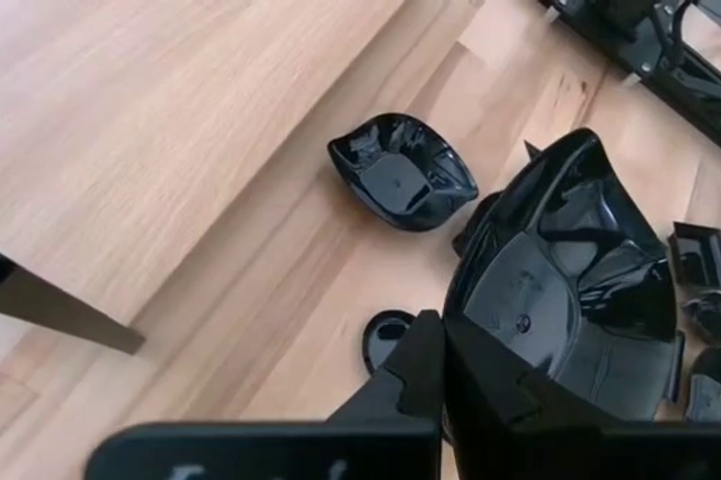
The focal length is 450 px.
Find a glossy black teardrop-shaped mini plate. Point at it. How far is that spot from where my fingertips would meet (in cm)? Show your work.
Where the fingertips would meet: at (444, 335), depth ≈ 11.0 cm
Glossy black teardrop-shaped mini plate: at (403, 170), depth ≈ 31.1 cm
Forward = object depth - fingertip depth = 31.1 - 11.0 = 20.1 cm
Right of the fingertips ≈ -0.9 cm
Down from the fingertips ≈ -7.8 cm
Straight-line distance = sqrt(forward^2 + right^2 + down^2) = sqrt(20.1^2 + (-0.9)^2 + (-7.8)^2) = 21.6 cm
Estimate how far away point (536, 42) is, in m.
0.440
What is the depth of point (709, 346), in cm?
39.3
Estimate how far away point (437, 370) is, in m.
0.074
